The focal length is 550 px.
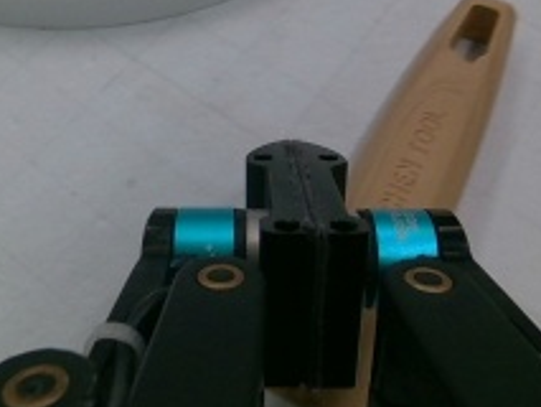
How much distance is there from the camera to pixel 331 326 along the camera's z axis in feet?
0.25

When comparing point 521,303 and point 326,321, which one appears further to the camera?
point 521,303

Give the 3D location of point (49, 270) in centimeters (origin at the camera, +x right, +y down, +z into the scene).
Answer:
(-4.9, 1.5, 12.2)

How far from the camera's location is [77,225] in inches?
4.97

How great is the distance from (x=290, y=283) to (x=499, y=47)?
101 millimetres

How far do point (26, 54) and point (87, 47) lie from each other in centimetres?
1.7

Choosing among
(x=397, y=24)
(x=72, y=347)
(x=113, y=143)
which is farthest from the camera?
(x=397, y=24)

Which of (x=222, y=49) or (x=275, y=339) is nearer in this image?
(x=275, y=339)

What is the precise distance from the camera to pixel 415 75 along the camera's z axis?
0.13 meters

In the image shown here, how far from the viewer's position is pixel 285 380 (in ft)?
0.26

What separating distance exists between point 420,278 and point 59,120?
10.5 cm

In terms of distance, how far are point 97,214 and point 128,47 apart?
0.05 meters

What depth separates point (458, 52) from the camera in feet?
0.46

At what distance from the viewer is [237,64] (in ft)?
0.49

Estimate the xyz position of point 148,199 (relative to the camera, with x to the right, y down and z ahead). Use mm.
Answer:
(-29, -1, 130)

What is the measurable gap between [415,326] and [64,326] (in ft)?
0.27

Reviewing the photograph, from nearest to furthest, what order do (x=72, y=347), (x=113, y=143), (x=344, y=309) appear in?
(x=344, y=309)
(x=72, y=347)
(x=113, y=143)

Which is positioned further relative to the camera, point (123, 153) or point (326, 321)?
point (123, 153)

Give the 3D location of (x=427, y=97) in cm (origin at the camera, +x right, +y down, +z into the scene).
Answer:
(3.6, -2.5, 12.9)

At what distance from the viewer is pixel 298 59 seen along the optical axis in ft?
0.49

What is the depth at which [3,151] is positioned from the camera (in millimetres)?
133

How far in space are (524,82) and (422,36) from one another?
0.098 ft

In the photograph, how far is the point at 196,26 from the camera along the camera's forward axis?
0.502 feet
